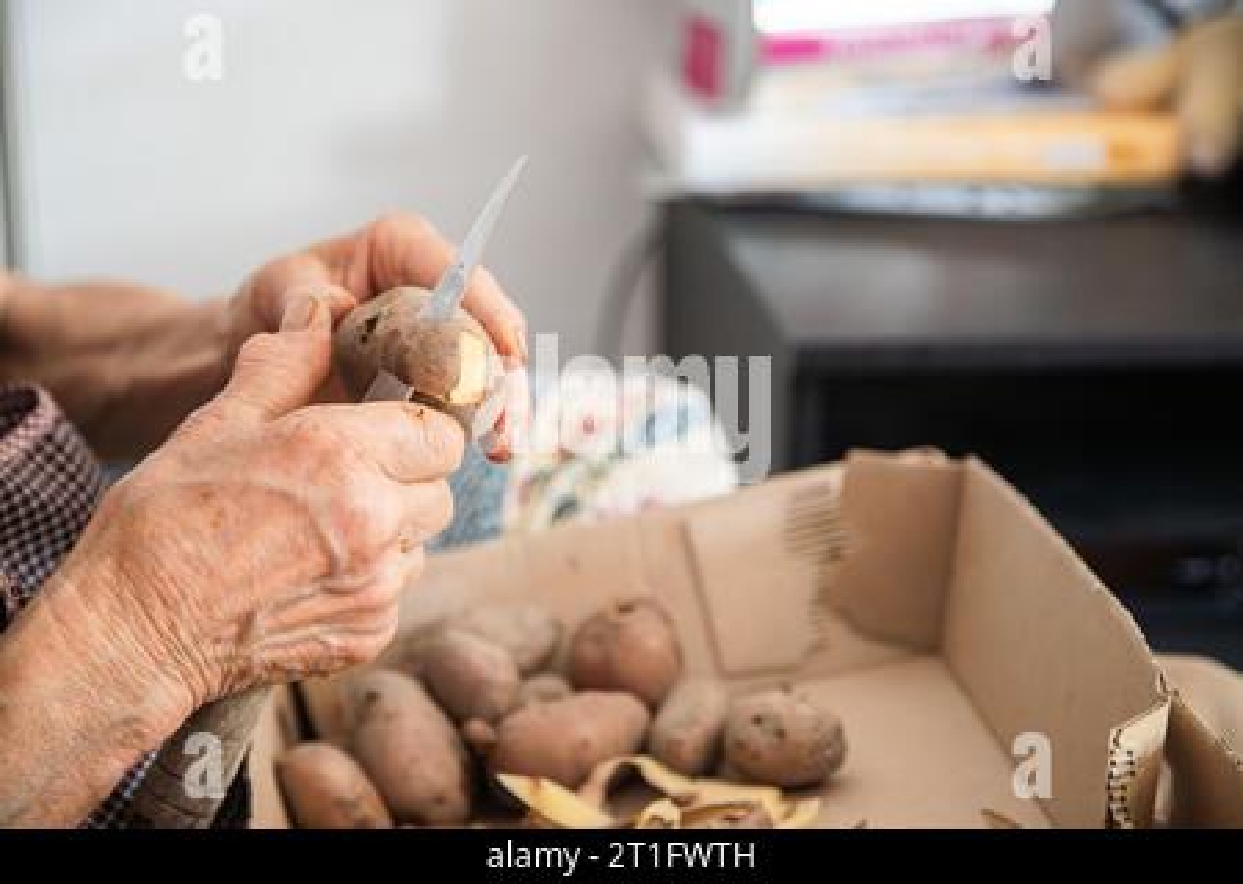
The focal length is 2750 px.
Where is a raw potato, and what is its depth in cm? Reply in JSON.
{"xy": [421, 354], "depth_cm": 113.6}
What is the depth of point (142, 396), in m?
1.469
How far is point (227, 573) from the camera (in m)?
1.069
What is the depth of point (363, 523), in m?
1.088
